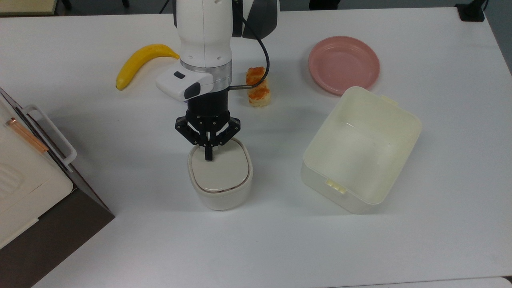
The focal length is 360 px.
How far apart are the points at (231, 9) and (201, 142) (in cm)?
27.1
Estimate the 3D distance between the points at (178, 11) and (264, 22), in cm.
15.2
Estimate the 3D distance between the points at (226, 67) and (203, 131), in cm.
14.9
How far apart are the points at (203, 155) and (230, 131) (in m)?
0.087
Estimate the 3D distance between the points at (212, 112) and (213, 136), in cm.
7.2
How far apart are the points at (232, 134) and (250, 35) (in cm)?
18.8
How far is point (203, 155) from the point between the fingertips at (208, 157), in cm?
1.7
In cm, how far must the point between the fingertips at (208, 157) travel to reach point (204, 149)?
2.9
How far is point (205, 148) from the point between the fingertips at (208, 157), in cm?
3.6
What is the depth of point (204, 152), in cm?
73.3
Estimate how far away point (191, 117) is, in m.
0.673
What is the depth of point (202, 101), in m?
0.623
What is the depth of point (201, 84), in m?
0.581
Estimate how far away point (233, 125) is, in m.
0.697
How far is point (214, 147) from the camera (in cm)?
72.6
